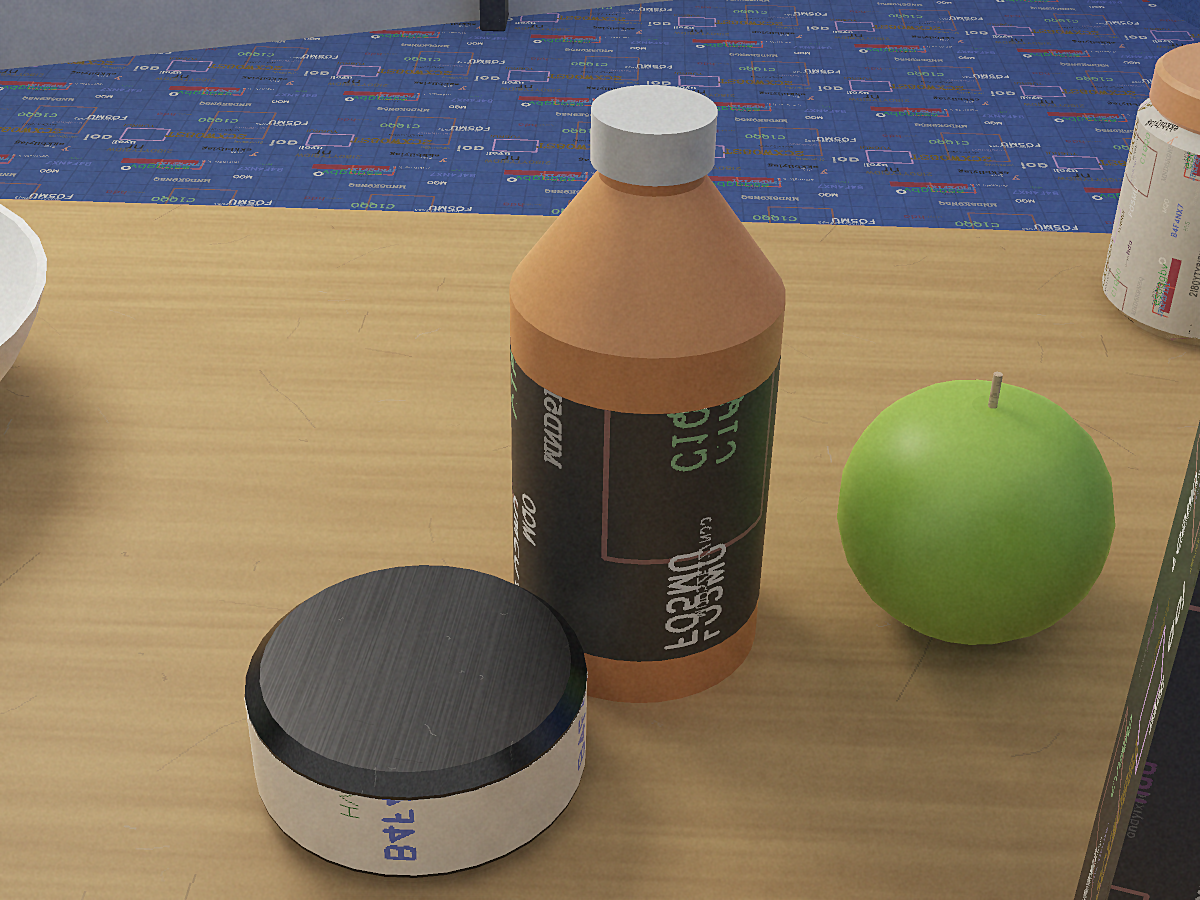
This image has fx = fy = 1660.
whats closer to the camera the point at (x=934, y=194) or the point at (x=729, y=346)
the point at (x=729, y=346)

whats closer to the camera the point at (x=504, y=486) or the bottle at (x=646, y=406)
the bottle at (x=646, y=406)

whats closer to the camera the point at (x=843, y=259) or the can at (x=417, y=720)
the can at (x=417, y=720)

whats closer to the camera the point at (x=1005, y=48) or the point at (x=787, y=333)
the point at (x=787, y=333)

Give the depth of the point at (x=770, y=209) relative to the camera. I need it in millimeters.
2824 mm

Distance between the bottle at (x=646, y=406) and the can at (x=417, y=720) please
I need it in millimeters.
93 mm

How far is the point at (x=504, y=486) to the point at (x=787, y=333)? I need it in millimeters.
143 mm

